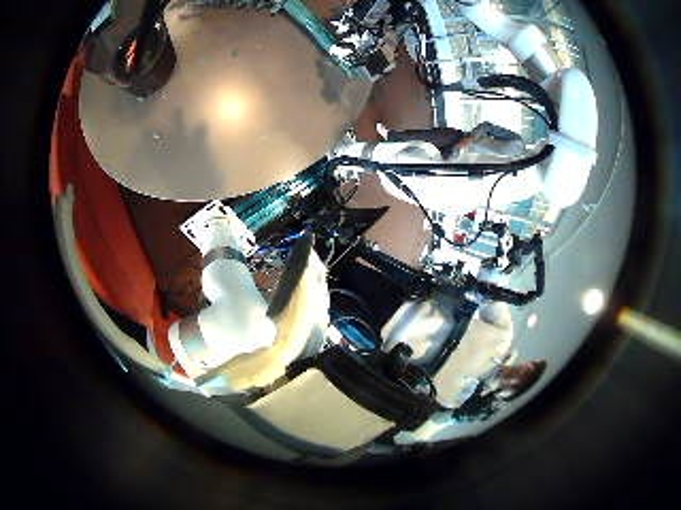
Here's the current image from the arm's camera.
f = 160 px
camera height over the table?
35.2 cm.
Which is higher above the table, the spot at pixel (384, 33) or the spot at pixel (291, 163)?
The spot at pixel (384, 33).
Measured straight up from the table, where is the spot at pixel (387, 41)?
16.9 cm.
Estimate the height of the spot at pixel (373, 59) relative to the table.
16.0 cm.
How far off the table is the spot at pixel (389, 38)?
17.1 cm.
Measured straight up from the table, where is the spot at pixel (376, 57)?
16.5 cm.
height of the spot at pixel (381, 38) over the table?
16.1 cm.
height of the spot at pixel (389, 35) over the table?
17.1 cm.
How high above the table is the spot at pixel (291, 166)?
0.0 cm.
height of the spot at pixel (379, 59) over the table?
16.9 cm.
